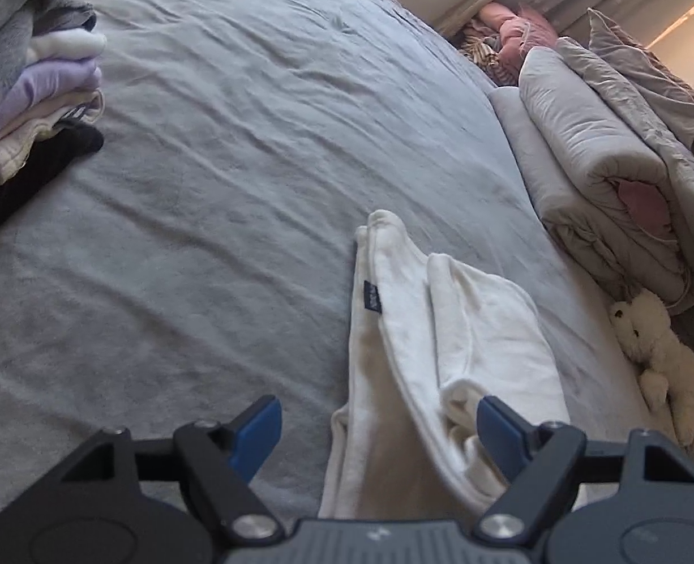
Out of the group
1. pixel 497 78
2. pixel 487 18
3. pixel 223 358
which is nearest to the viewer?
pixel 223 358

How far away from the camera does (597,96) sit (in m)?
0.75

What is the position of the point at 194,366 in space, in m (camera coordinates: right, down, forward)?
(-0.070, 0.038, 0.183)

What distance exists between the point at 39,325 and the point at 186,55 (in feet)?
0.87

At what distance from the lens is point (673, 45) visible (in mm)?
1308

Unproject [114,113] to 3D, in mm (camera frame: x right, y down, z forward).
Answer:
(-151, -109, 228)

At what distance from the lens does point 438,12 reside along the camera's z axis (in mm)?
1915

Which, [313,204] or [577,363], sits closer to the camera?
[313,204]

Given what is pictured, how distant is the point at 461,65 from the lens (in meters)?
1.06

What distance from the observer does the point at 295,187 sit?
0.992 feet

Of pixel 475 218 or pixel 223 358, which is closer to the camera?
pixel 223 358

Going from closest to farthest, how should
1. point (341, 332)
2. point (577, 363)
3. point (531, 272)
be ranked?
point (341, 332) < point (577, 363) < point (531, 272)

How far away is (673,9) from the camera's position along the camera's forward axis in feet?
4.45

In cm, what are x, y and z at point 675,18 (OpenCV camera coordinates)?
(161.7, -138.4, 133.6)

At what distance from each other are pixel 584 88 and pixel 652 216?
1.177 feet

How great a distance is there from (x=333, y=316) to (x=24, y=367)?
17.6cm

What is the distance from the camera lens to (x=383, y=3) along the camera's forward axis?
966mm

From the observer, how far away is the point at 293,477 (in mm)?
182

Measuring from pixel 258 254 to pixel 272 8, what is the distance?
43.6cm

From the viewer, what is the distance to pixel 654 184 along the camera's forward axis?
59.5 centimetres

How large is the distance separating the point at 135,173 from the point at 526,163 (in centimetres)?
75.1

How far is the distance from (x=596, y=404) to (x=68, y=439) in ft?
1.75

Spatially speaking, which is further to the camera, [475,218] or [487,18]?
[487,18]
